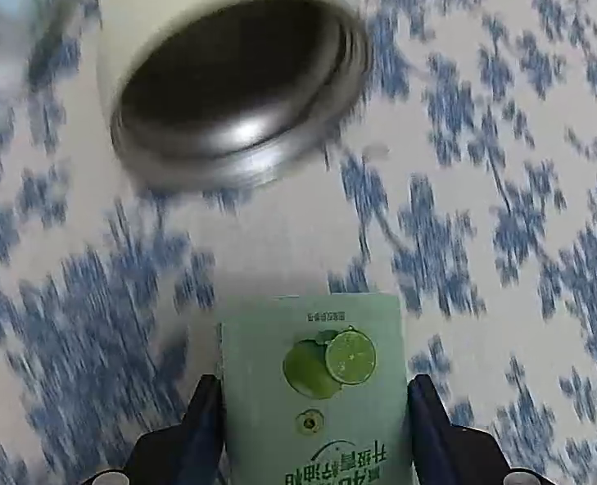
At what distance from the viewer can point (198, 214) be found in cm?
19.1

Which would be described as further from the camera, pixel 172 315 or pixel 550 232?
pixel 550 232

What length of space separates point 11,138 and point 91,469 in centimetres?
13.8

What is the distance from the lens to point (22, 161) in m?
0.185

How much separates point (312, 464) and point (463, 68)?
0.228 m

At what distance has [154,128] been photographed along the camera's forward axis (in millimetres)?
170

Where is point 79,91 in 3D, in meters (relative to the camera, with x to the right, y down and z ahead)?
(-0.098, -0.068, 0.203)

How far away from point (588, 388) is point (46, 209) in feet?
0.793

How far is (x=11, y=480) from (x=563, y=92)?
13.25 inches

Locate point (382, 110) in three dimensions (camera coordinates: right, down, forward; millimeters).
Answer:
(39, -62, 229)

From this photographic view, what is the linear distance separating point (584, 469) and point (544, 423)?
31 mm

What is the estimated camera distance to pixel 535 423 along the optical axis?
0.592 ft

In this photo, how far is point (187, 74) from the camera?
7.12 inches

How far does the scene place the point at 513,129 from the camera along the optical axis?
244 millimetres

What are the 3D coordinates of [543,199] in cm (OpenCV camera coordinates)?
(12.1, -2.2, 22.8)

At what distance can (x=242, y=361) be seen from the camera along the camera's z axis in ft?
0.340

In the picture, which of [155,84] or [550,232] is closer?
[155,84]

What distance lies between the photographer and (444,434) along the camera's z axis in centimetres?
9.4

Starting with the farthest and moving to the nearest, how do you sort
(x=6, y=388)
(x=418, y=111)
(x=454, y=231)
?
(x=418, y=111) → (x=454, y=231) → (x=6, y=388)

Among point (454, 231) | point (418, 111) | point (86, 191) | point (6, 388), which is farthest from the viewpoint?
point (418, 111)

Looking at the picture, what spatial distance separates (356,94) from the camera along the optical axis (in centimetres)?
18.0

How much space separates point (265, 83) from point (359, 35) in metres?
0.055
